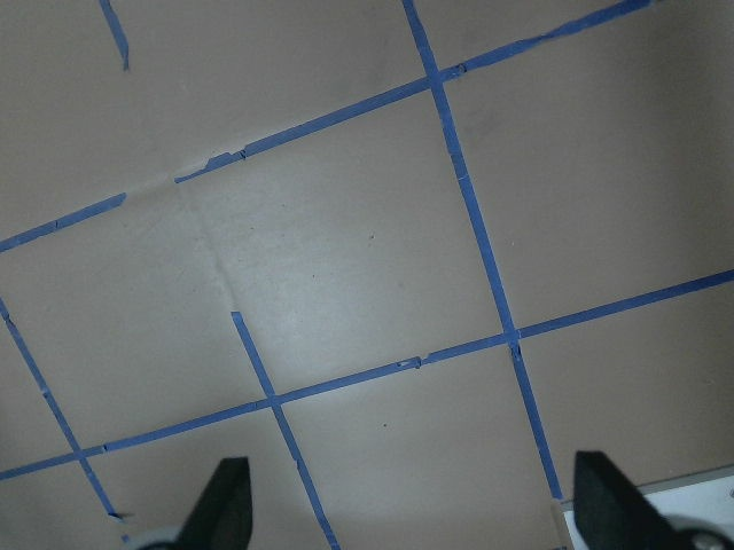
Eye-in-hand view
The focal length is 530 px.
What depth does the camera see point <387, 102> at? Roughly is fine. 18 in
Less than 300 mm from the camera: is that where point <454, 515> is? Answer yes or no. no
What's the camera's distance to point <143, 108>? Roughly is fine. 19 in
